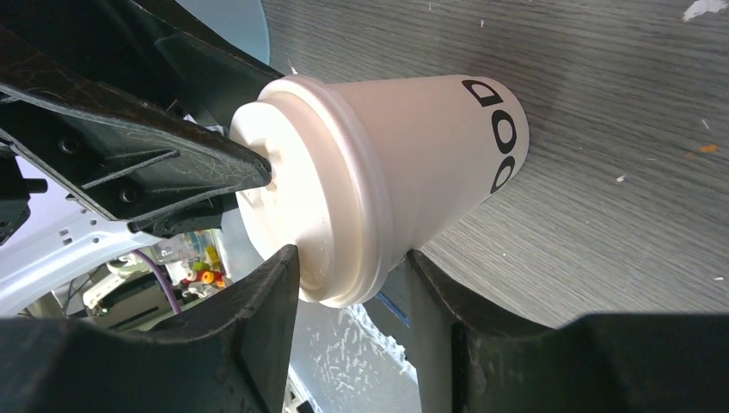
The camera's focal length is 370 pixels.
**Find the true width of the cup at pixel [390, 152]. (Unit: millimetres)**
approximately 75 millimetres

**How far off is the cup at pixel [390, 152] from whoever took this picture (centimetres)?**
approximately 12.3 centimetres

